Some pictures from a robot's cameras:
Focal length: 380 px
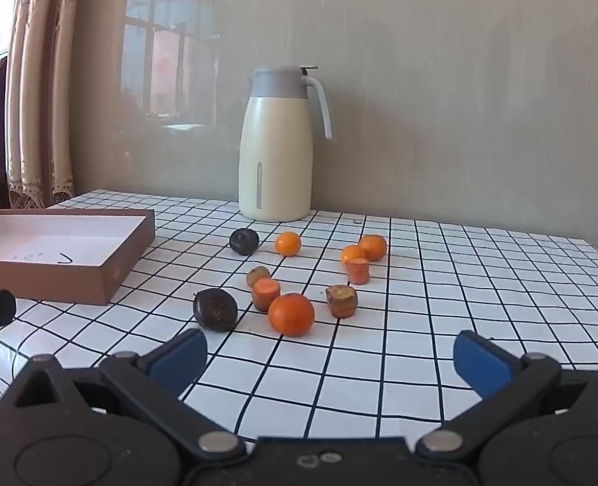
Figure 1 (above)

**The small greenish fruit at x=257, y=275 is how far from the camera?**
42.4 cm

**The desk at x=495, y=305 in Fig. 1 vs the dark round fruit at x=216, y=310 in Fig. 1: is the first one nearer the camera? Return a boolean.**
false

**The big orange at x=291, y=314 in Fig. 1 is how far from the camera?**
33.7 cm

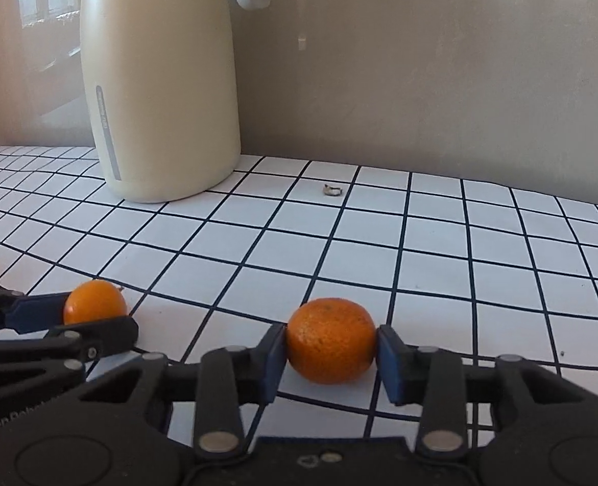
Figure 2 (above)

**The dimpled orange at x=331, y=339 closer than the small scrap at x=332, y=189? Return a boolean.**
true

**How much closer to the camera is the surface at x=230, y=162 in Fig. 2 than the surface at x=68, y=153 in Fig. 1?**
50.7 cm

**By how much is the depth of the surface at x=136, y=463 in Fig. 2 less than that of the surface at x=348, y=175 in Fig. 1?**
69.0 cm

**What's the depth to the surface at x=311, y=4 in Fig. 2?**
29.2 cm

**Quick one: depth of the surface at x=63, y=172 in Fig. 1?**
83.1 cm

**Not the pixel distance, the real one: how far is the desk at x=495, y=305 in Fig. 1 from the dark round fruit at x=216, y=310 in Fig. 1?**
31.0 cm

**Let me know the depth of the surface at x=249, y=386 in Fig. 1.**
27.9 cm

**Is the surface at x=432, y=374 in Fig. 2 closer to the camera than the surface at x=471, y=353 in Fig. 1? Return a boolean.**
true

